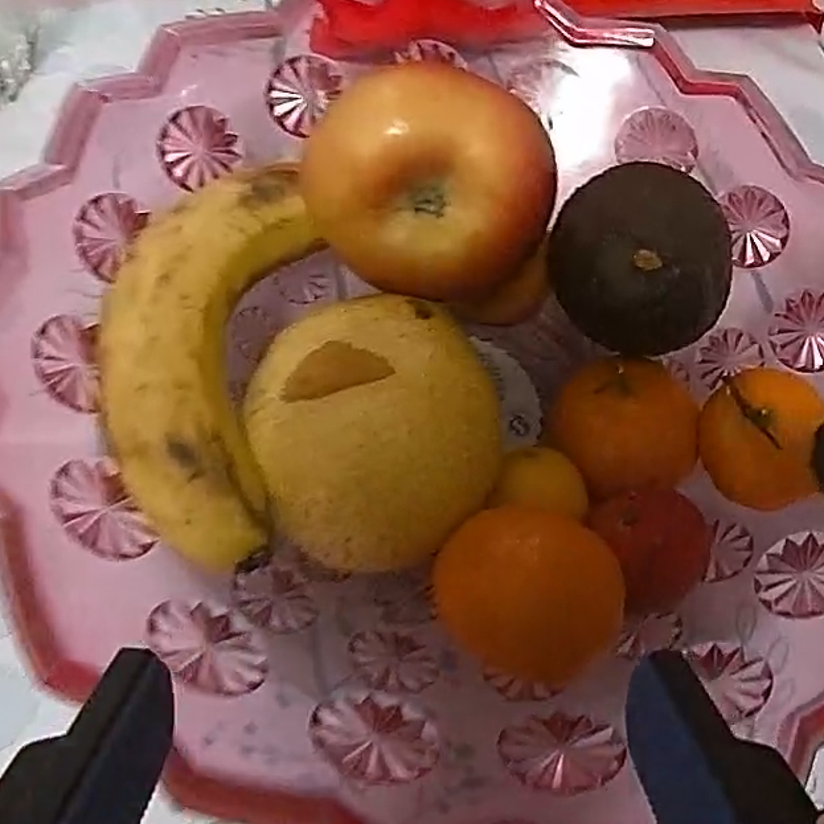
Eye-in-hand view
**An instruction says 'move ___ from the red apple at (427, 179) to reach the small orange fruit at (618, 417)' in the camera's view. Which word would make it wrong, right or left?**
left

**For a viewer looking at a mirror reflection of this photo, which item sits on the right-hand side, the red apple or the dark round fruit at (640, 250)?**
the red apple

